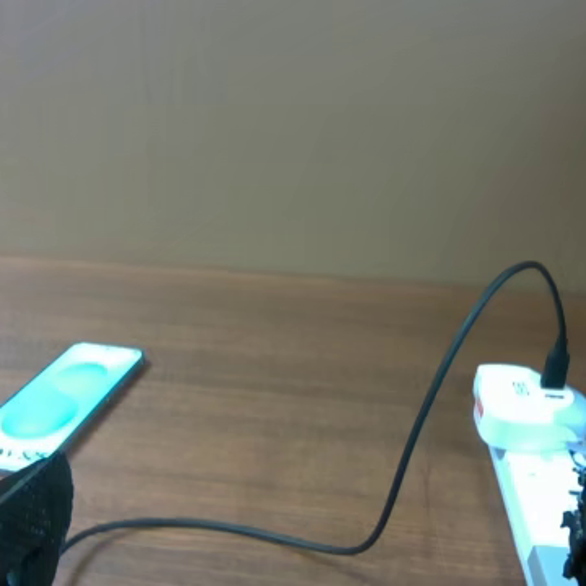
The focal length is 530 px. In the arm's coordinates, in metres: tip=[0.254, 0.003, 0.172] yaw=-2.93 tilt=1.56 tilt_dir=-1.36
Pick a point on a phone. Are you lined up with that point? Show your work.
Phone: at (41, 417)
Spot straight below the gripper: below the image
Offset right in the image ≈ -0.193 m
Offset up in the image ≈ 0.222 m
Image right, in the arm's axes = (cos(yaw), sin(yaw)) = (cos(-2.93), sin(-2.93)) = (-0.978, -0.210)
Image up, in the arm's axes = (-sin(yaw), cos(yaw)) = (0.210, -0.978)
Move = offset right * image right + offset up * image up = -0.193 * (-0.978, -0.210) + 0.222 * (0.210, -0.978) = (0.235, -0.177) m
New position = tip + move = (0.254, 0.003) + (0.235, -0.177) = (0.489, -0.174) m
Length of the move = sqrt(0.235^2 + (-0.177)^2) = 0.294 m
Lined up (within 0.02 m)? 0.294 >= 0.02, so no
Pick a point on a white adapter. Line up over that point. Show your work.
White adapter: at (533, 417)
Spot straight below the gripper: below the image
Offset right in the image ≈ 0.136 m
Offset up in the image ≈ 0.196 m
Image right, in the arm's axes = (cos(yaw), sin(yaw)) = (cos(-2.93), sin(-2.93)) = (-0.978, -0.210)
Image up, in the arm's axes = (-sin(yaw), cos(yaw)) = (0.210, -0.978)
Move = offset right * image right + offset up * image up = 0.136 * (-0.978, -0.210) + 0.196 * (0.210, -0.978) = (-0.092, -0.220) m
New position = tip + move = (0.254, 0.003) + (-0.092, -0.220) = (0.162, -0.217) m
Length of the move = sqrt((-0.092)^2 + (-0.220)^2) = 0.238 m
Lined up to begin with (within 0.02 m)? 0.238 >= 0.02, so no
